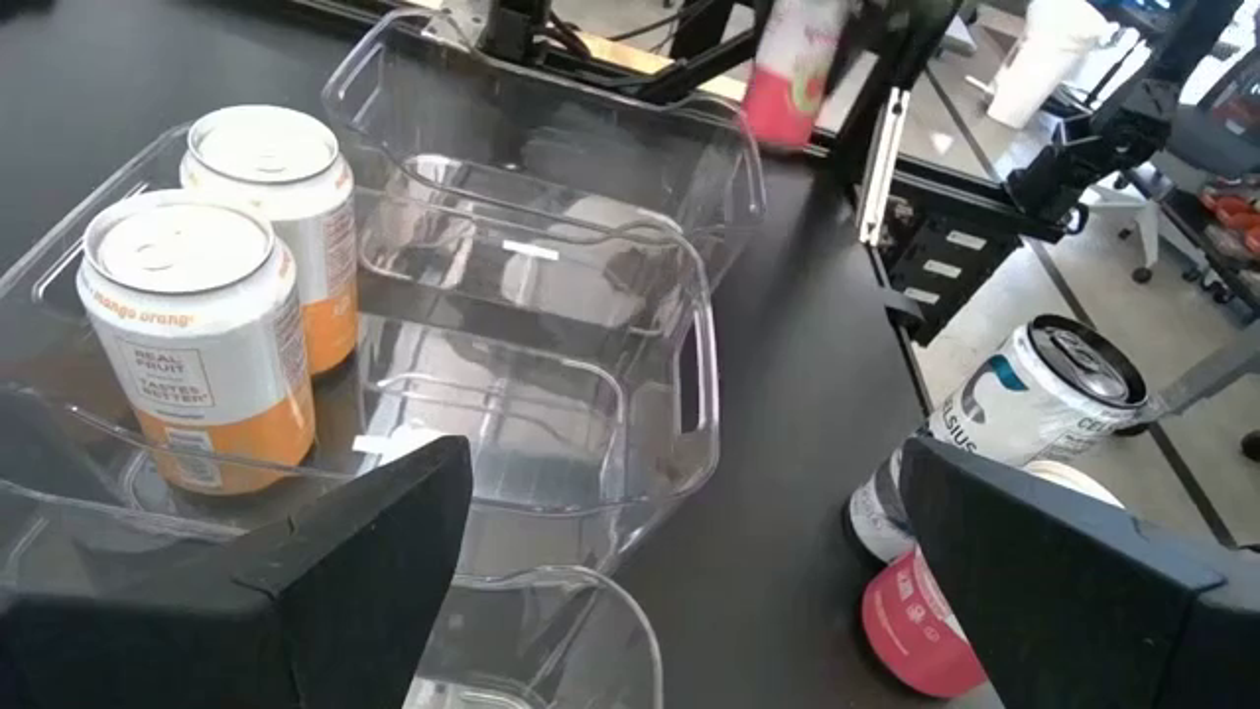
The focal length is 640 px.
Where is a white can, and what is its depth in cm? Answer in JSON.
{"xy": [189, 268], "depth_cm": 21.8}
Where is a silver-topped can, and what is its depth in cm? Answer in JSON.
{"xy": [1052, 392], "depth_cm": 26.4}
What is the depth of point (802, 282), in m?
0.58
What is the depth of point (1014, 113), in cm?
358.4
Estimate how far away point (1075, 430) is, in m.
0.27
